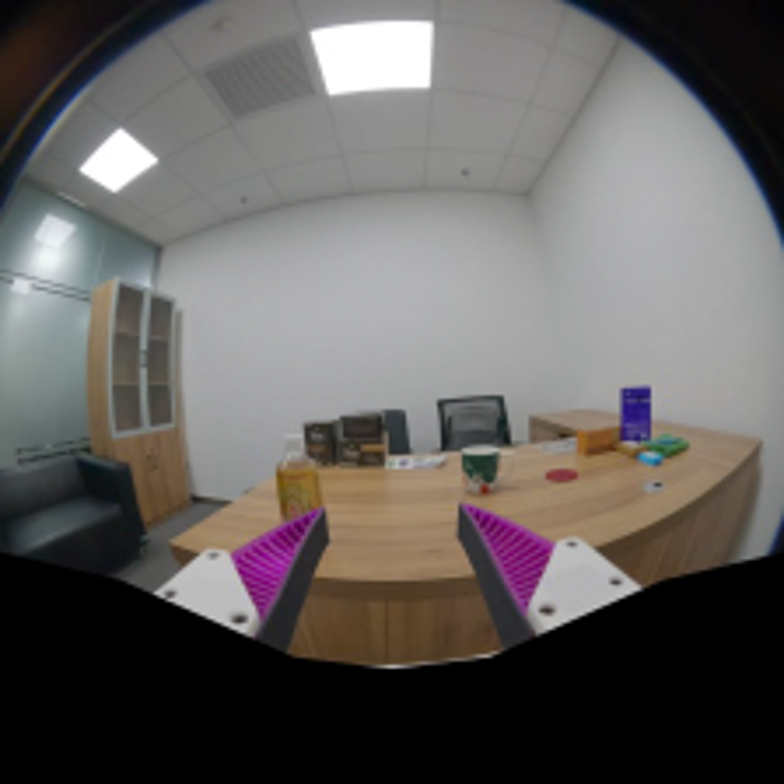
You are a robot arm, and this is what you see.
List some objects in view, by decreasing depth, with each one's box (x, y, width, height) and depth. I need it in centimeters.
black office chair: [385, 410, 25, 45]; 197.8 cm
black office chair: [438, 396, 73, 56]; 165.5 cm
black box: [304, 420, 32, 46]; 95.4 cm
black box: [340, 413, 45, 31]; 93.7 cm
black box: [336, 438, 52, 31]; 93.7 cm
purple box: [620, 388, 31, 53]; 76.4 cm
orange box: [578, 427, 42, 28]; 76.3 cm
green paper cup: [462, 444, 38, 50]; 61.8 cm
yellow liquid bottle: [276, 434, 46, 88]; 42.6 cm

